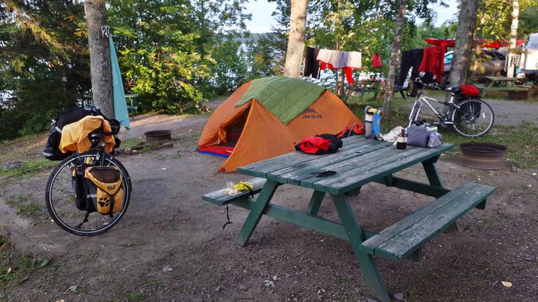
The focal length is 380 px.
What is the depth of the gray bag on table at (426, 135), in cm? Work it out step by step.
Edge pixels: (407, 135), (441, 135)
Physical size ≈ 30.9 cm
Apparent size = 441 − 407 = 34 px
Distance = focal length × physical size ÷ apparent size = 380 × 30.9 ÷ 34 = 345.4 cm
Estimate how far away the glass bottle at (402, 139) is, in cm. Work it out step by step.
Edge pixels: (403, 128), (401, 149)
Physical size ≈ 18.7 cm
Apparent size = √((403 − 401)² + (149 − 128)²) = 21 px
Distance = focal length × physical size ÷ apparent size = 380 × 18.7 ÷ 21 = 338.4 cm
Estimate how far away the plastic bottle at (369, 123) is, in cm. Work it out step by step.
Edge pixels: (370, 106), (366, 137)
Physical size ≈ 31.7 cm
Apparent size = √((370 − 366)² + (137 − 106)²) = 31 px
Distance = focal length × physical size ÷ apparent size = 380 × 31.7 ÷ 31 = 388.6 cm
